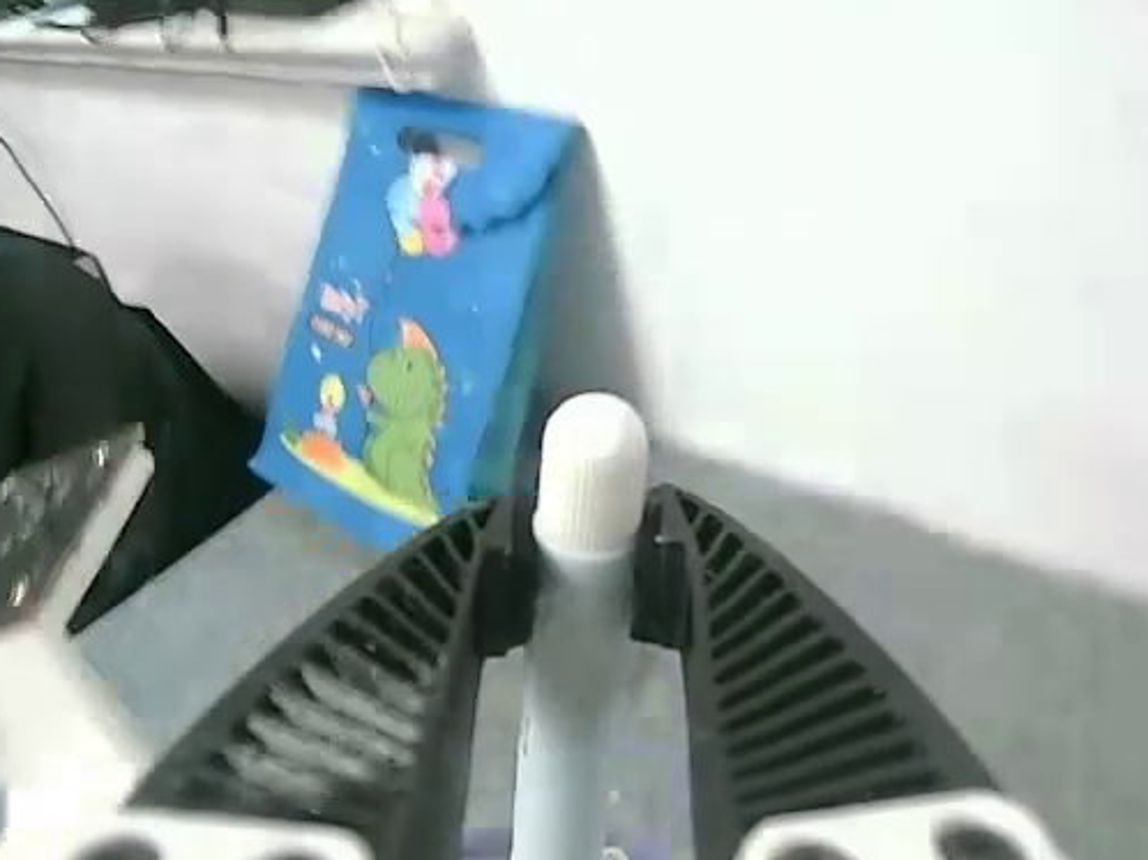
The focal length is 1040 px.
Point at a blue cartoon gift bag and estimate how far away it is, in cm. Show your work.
Pixel: (399, 397)
Edge pixels: (366, 541), (464, 105)
Apparent size = √((464 - 366)² + (541 - 105)²) = 447 px
Physical size ≈ 26.9 cm
Depth = focal length × physical size / apparent size = 1040 × 26.9 / 447 = 62.6 cm
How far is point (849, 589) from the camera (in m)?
0.539
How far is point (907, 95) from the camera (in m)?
0.459
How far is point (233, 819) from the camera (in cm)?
7.4
